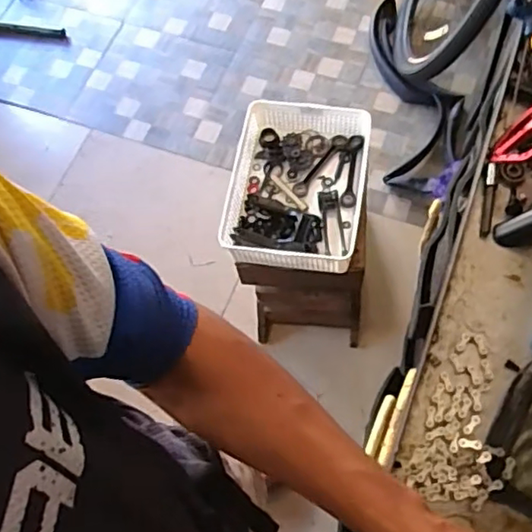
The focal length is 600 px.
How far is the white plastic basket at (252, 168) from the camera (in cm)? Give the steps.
Edges: (305, 102), (284, 268)
Actual size ≈ 32.8 cm
Size in the image = √((305 - 284)² + (268 - 102)²) = 167 px
Distance = focal length × actual size / size in the image = 600 × 32.8 / 167 = 117.8 cm
